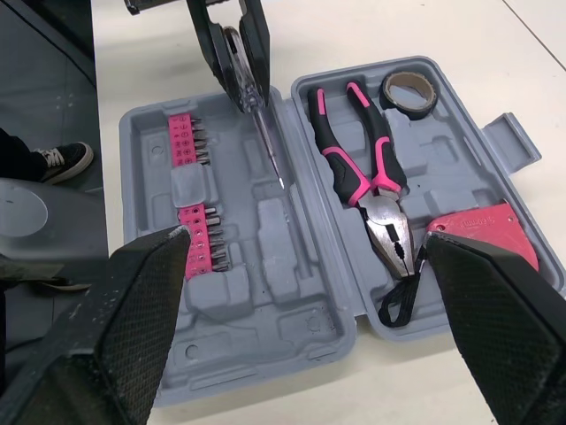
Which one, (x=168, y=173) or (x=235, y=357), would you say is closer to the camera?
(x=235, y=357)

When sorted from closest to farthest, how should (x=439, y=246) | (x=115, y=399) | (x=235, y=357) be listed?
(x=115, y=399), (x=439, y=246), (x=235, y=357)

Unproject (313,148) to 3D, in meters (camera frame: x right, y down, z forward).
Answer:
(0.022, -0.046, 0.237)

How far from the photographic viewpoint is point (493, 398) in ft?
0.240

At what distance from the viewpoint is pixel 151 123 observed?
260mm

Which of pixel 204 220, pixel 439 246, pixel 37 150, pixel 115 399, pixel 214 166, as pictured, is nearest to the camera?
pixel 115 399

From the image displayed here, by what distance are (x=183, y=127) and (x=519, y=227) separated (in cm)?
23.1

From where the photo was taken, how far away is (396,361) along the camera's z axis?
19.4 centimetres

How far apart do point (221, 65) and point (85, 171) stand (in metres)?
1.107

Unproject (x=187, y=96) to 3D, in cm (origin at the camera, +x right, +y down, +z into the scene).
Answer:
(-7.7, -9.8, 28.3)

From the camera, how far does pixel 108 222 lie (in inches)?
9.40

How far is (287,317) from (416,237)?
0.094 meters

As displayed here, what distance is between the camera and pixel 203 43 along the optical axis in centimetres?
20.2

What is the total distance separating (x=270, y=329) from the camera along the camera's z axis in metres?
0.196

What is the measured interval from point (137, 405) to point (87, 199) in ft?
1.172

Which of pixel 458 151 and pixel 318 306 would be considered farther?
pixel 458 151

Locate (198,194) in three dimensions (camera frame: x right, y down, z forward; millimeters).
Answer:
(-53, -14, 223)

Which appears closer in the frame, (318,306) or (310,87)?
(318,306)

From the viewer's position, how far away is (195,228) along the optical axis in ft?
0.700

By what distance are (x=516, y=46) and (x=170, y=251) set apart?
1.199 ft

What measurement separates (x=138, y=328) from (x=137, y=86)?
27.3cm

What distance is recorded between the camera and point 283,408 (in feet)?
0.609

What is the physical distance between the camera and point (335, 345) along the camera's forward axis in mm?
183
